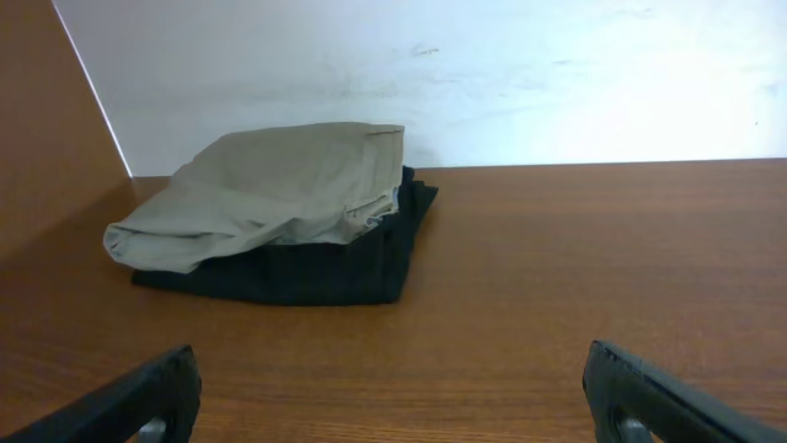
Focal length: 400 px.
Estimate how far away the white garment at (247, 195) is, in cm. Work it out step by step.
True size ≈ 29.9 cm
Opposite edges: (126, 218), (401, 167)
Apparent size = √((401 − 126)² + (218 − 167)²) = 280 px
Distance = focal length × true size / apparent size = 400 × 29.9 / 280 = 42.7 cm
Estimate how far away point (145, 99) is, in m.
0.627
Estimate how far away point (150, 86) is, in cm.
61.6
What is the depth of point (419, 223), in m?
0.479
